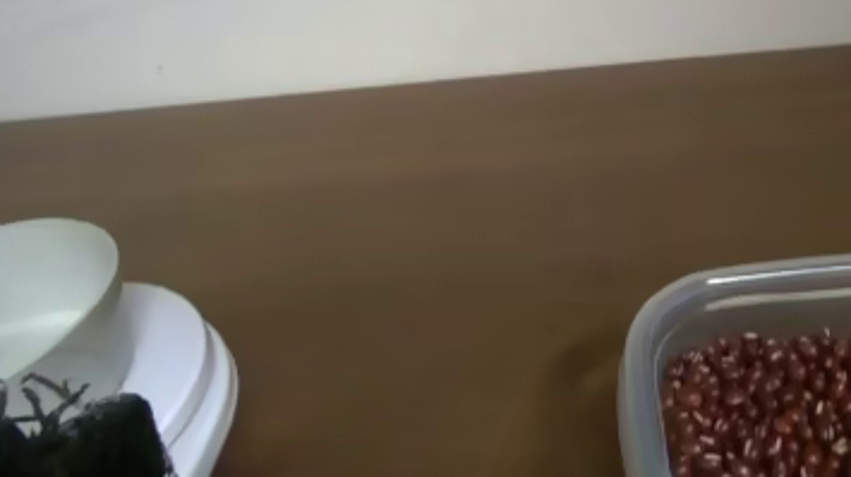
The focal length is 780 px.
the scale near (180,375) along-axis offset from the gripper tips ... 17.4 centimeters
lateral gap from the gripper to the scale near (180,375) ... left by 14.6 centimeters
